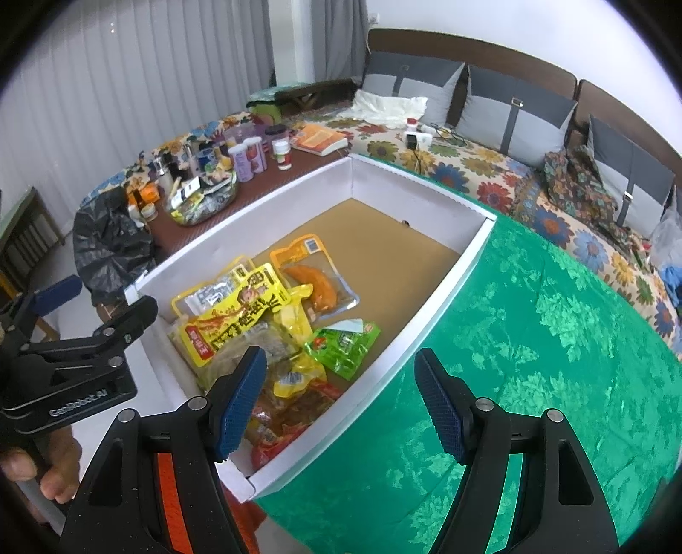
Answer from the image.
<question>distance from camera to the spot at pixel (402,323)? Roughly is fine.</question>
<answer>37 centimetres</answer>
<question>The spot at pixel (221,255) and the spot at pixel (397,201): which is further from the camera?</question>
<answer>The spot at pixel (397,201)</answer>
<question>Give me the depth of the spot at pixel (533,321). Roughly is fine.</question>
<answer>35 centimetres</answer>
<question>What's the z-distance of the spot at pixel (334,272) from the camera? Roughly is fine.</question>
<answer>42 centimetres</answer>
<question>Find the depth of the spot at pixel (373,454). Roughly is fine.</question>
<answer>26 centimetres</answer>
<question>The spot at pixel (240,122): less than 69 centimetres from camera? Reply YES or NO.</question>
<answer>NO</answer>
